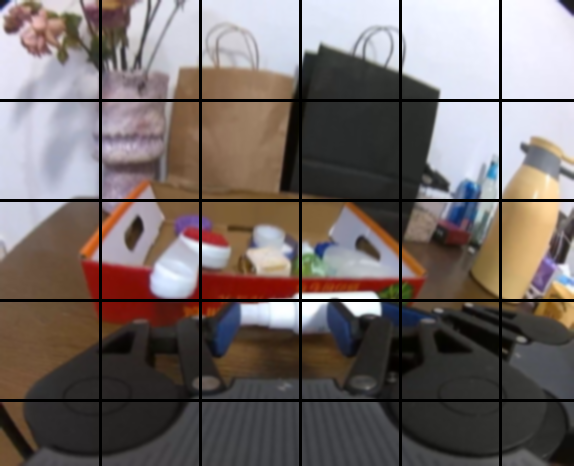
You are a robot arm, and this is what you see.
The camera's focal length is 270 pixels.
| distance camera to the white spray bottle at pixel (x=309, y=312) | 0.156 m |
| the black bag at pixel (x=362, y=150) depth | 0.420 m |
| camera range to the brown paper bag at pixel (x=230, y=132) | 0.408 m |
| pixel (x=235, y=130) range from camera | 0.408 m |
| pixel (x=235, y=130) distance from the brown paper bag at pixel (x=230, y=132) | 0.009 m |
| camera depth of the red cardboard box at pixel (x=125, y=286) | 0.182 m |
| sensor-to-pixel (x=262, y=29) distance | 0.384 m |
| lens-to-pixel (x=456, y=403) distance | 0.044 m |
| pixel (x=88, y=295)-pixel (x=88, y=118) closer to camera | pixel (x=88, y=295) |
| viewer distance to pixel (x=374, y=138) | 0.414 m |
